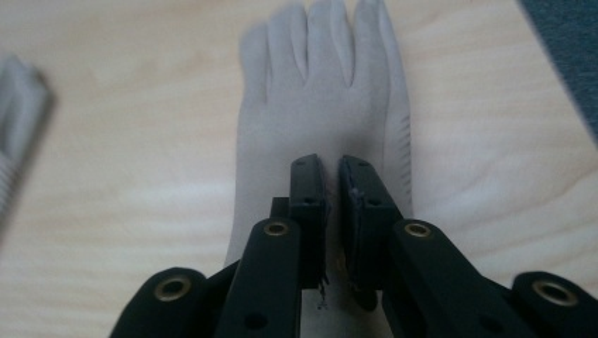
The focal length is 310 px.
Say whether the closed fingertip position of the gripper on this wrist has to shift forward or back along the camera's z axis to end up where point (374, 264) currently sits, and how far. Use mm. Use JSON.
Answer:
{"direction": "back", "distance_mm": 33}

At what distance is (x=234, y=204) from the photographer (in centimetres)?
14.0

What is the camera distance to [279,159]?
0.146 meters

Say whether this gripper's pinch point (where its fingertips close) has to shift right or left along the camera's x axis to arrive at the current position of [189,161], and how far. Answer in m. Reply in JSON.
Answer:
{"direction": "left", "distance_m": 0.067}

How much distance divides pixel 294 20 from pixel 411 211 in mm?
138

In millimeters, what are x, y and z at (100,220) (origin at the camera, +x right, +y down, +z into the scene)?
(-102, 27, 157)

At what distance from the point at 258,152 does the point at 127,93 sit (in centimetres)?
11.0

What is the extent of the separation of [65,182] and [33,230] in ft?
0.095

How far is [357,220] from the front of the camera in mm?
78

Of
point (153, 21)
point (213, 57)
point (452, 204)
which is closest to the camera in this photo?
point (452, 204)

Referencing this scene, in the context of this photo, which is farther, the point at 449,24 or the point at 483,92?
the point at 449,24

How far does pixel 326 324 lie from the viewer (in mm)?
89

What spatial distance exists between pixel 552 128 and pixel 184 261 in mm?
173

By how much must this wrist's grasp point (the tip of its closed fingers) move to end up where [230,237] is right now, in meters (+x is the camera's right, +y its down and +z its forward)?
(-0.038, 0.023, 0.019)

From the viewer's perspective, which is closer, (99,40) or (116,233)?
(116,233)

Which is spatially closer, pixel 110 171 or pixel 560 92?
pixel 560 92

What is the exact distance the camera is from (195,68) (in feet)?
0.643

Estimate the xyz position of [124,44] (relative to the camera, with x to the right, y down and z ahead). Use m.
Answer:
(-0.128, -0.092, 0.224)

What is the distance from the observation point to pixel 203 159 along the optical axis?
162 millimetres

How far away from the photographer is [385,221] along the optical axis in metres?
0.077

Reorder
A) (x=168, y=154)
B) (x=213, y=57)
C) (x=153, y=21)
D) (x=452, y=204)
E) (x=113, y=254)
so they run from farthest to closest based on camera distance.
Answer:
(x=153, y=21) → (x=213, y=57) → (x=168, y=154) → (x=113, y=254) → (x=452, y=204)

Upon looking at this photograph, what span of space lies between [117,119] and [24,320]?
113 millimetres

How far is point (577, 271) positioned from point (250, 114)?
0.152m

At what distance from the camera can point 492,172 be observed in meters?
0.128

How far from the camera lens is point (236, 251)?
0.404 feet

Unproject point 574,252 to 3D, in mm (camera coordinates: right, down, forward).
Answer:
(99, 30, 110)

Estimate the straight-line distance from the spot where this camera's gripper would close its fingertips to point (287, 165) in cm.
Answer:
3.3
